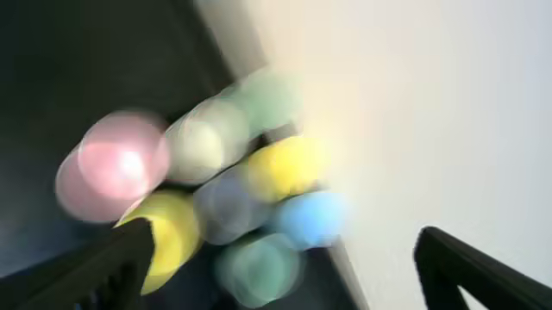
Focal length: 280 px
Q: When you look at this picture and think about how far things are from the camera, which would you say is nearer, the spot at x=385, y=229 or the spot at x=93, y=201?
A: spot at x=93, y=201
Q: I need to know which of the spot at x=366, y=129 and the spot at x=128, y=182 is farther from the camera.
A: spot at x=366, y=129
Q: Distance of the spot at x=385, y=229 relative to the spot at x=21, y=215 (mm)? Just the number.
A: 456
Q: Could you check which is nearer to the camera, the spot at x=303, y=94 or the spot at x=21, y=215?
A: spot at x=21, y=215
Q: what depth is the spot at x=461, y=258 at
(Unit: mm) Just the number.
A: 68
